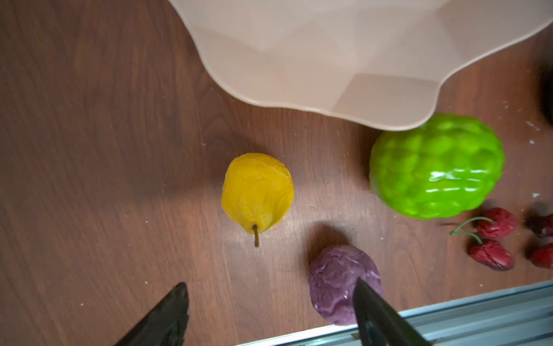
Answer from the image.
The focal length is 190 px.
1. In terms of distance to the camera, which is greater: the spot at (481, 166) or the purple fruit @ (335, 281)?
Probably the purple fruit @ (335, 281).
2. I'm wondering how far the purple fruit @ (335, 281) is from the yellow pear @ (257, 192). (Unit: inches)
Just about 3.7 inches.
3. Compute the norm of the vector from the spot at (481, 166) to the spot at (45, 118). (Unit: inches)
Close to 11.8 inches.
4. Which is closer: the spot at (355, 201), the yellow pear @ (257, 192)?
It's the yellow pear @ (257, 192).
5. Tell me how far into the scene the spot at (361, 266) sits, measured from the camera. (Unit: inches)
Around 6.0 inches.
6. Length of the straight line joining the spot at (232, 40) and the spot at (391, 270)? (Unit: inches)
9.5 inches
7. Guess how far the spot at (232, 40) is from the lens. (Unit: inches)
Around 4.5 inches.
